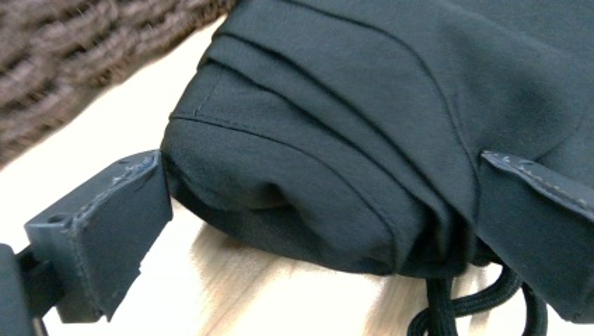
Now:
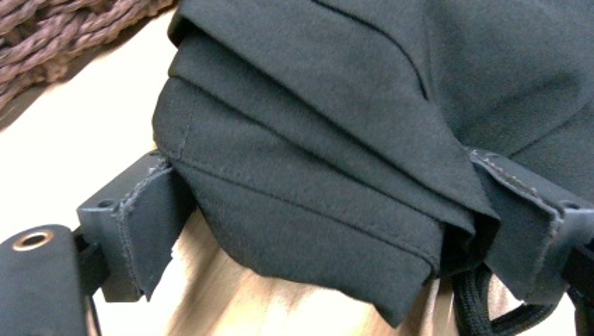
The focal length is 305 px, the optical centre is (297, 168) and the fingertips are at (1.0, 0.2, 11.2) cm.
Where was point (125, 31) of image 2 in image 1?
[175, 41]
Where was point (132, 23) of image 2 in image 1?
[181, 33]
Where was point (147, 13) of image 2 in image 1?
[194, 24]
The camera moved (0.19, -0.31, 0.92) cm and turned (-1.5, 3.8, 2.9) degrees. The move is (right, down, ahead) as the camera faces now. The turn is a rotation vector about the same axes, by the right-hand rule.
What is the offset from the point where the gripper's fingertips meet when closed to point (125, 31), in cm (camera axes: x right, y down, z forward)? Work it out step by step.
Same point in image 1: (175, 41)
Lens distortion: small
Corrected for the turn = (175, 41) rotated by (1.5, -3.8, -2.9) degrees = (142, 35)
Shift in x = 142 - 125 = 17 px
Pixels from centre = 142 - 297 = -155 px
Depth = (focal length × move right - pixels from centre × move ahead) / shift = (305 × 0.19 - (-155) × 0.92) / 17 = (57.95 - (-142.6)) / 17 = 200.55 / 17 = 11.8 cm
Right of the camera = (x - centre x) × depth / focal length = (125 - 297) × 11.8 / 305 = -6.7 cm
Down from the camera = (y - centre y) × depth / focal length = (31 - 168) × 11.8 / 305 = -5.3 cm
From the fingertips = (right, down, depth) - fingertips = (-6.7, -5.3, 11.8) - (1.0, 0.2, 11.2) = (-7.7, -5.5, 0.6) cm
Between the fingers? no
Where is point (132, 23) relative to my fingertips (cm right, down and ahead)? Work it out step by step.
Same point in image 1: (181, 33)
Lens distortion: small
Corrected for the turn = (181, 33) rotated by (1.5, -3.8, -2.9) degrees = (148, 26)
Shift in x = 148 - 132 = 16 px
Pixels from centre = 148 - 297 = -149 px
Depth = (focal length × move right - pixels from centre × move ahead) / shift = (305 × 0.19 - (-149) × 0.92) / 16 = (57.95 - (-137.08)) / 16 = 195.03 / 16 = 12.2 cm
Right of the camera = (x - centre x) × depth / focal length = (132 - 297) × 12.2 / 305 = -6.6 cm
Down from the camera = (y - centre y) × depth / focal length = (23 - 168) × 12.2 / 305 = -5.8 cm
From the fingertips = (right, down, depth) - fingertips = (-6.6, -5.8, 12.2) - (1.0, 0.2, 11.2) = (-7.6, -6.0, 1.0) cm
Between the fingers? no
